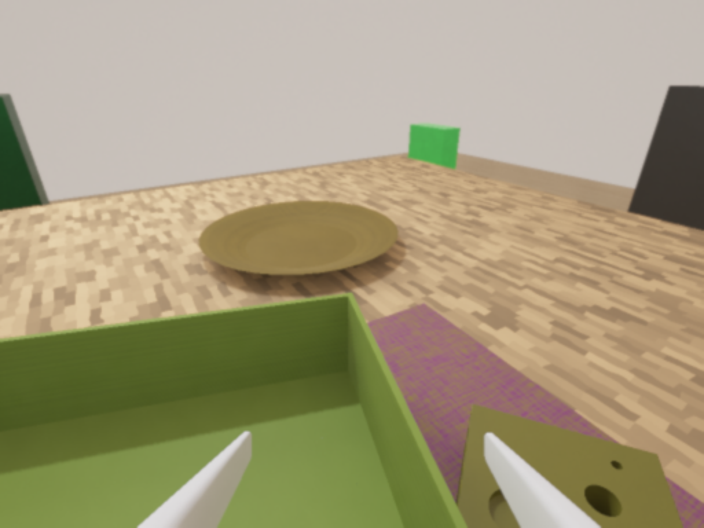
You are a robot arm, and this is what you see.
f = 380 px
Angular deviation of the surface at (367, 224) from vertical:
68 degrees
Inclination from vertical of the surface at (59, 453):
90 degrees
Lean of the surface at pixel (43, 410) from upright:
0 degrees
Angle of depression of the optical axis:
26 degrees
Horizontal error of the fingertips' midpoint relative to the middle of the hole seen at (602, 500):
10.3cm
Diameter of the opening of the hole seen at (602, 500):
1.4cm
